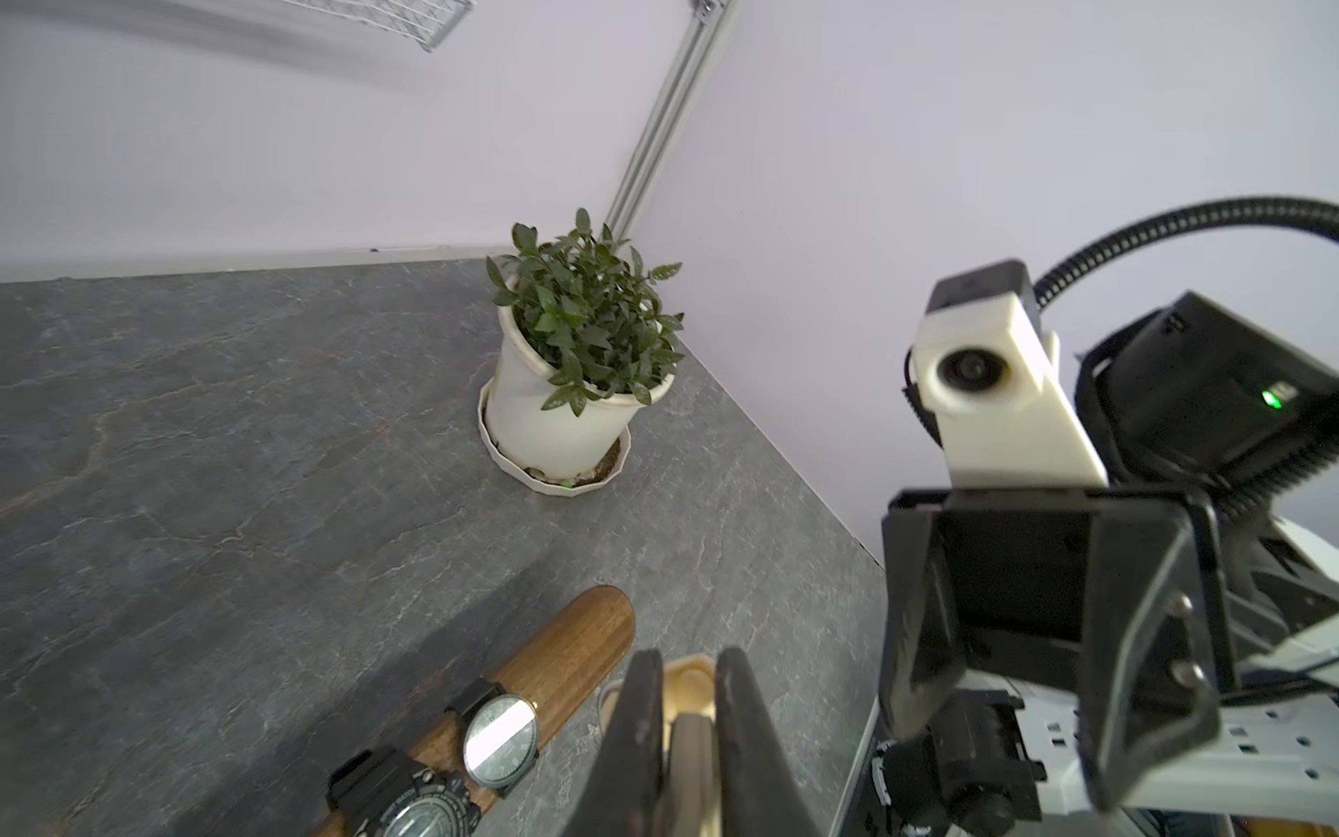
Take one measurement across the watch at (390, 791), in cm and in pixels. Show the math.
Physical span ≈ 6.3 cm
Edge pixels: (328, 791), (467, 791)
Apparent span = 467 − 328 = 139 px
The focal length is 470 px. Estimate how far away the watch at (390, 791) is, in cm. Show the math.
Distance from the camera = focal length × physical span / apparent span = 470 × 6.3 / 139 = 21.3 cm
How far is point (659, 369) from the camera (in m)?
0.436
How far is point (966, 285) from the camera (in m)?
0.148
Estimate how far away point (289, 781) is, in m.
0.268
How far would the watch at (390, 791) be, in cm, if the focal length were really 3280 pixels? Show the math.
Distance from the camera = focal length × physical span / apparent span = 3280 × 6.3 / 139 = 148.7 cm
